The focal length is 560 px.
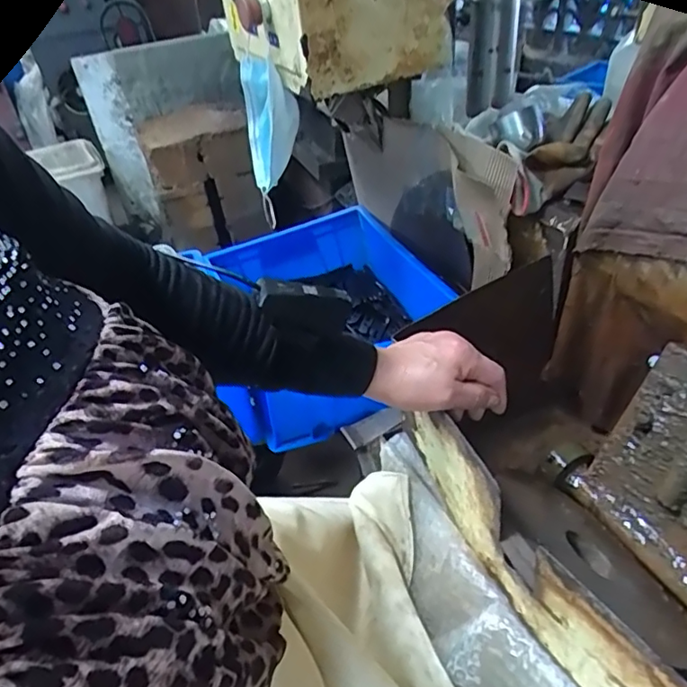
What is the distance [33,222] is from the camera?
0.905ft

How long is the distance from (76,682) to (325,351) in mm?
318

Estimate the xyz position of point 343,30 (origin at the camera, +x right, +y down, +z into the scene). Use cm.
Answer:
(0.0, -34.7, 62.3)

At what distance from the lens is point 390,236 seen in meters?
0.90

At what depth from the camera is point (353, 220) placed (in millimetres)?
1000

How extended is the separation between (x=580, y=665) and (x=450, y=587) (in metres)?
0.12

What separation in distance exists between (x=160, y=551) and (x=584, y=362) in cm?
58.8

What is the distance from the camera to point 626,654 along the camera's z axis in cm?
32.8

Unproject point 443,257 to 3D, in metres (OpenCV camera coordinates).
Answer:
(0.149, -0.128, 0.838)

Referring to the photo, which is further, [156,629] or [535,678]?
[535,678]

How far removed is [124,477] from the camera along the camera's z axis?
0.18 m

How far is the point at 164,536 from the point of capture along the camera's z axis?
17.5 centimetres

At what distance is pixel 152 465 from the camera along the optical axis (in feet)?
0.61

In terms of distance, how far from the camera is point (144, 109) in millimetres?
2382

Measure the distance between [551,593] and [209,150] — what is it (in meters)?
2.09

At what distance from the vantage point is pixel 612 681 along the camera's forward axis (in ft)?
1.18

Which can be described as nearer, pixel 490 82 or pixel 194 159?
pixel 490 82

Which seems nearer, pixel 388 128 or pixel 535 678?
pixel 535 678

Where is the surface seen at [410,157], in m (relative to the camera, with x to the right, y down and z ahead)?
(0.094, -0.261, 0.792)

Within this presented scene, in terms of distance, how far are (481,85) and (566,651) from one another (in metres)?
0.74

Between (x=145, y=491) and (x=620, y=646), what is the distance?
0.30 meters

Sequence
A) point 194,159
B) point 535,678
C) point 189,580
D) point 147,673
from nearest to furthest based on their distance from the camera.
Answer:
point 147,673 < point 189,580 < point 535,678 < point 194,159

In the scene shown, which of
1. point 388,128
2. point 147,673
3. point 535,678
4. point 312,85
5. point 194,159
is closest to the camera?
point 147,673
